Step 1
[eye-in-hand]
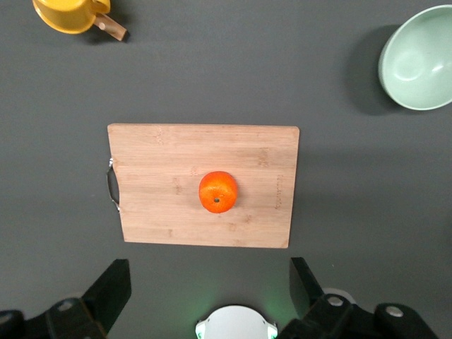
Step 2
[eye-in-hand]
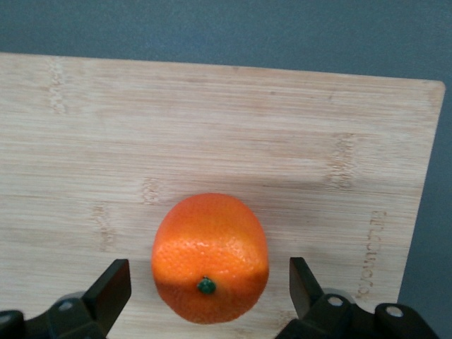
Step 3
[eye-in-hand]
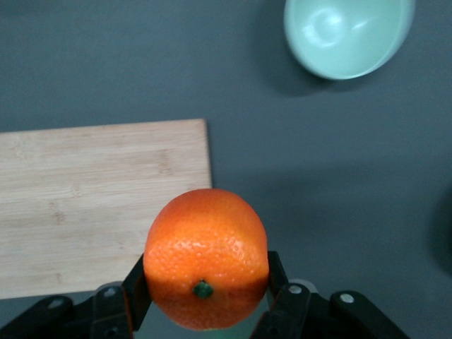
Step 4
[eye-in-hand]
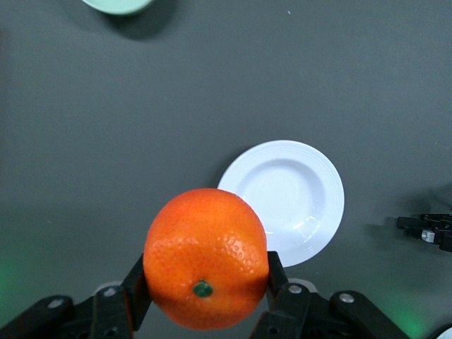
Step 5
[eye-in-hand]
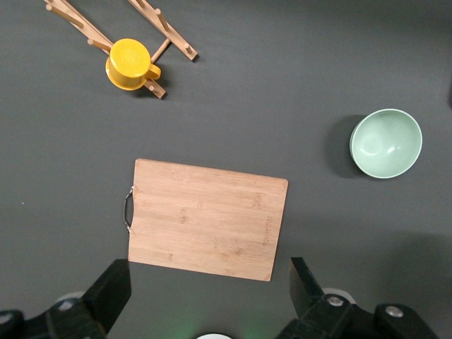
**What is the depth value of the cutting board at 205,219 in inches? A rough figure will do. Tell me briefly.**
I'd say 24 inches.

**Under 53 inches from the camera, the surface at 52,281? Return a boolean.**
True

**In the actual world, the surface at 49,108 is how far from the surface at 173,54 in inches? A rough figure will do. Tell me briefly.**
Estimated: 12 inches.

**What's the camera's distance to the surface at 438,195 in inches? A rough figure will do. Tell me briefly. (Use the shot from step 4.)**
21 inches from the camera.

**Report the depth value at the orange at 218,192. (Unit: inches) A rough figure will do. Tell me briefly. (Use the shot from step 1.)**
Somewhere near 17 inches.

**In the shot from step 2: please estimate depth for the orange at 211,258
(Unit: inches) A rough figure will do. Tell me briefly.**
It's about 5 inches away.

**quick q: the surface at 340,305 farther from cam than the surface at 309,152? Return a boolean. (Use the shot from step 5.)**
False

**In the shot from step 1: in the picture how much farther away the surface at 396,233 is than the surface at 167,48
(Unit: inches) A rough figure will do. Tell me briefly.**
The surface at 396,233 is 4 inches farther back.

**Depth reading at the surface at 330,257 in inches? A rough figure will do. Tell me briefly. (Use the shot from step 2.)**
About 7 inches from the camera.

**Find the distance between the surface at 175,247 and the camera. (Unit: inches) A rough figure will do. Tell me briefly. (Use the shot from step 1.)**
The depth is 22 inches.

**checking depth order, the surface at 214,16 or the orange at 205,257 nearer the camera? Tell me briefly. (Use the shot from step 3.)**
The orange at 205,257 is closest.

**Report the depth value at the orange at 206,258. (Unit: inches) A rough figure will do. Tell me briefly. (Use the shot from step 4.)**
Approximately 5 inches.

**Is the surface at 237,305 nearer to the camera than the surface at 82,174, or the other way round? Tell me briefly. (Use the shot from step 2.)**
Looks like the surface at 237,305.

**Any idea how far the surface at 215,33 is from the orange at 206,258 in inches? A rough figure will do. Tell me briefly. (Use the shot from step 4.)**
It's about 16 inches.

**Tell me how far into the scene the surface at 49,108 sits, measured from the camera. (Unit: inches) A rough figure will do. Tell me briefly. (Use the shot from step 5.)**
Maybe 23 inches.

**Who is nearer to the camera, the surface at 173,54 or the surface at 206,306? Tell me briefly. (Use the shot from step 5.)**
The surface at 173,54 is closer to the camera.

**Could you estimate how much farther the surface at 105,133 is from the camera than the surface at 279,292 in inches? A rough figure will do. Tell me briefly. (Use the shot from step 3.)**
By about 9 inches.

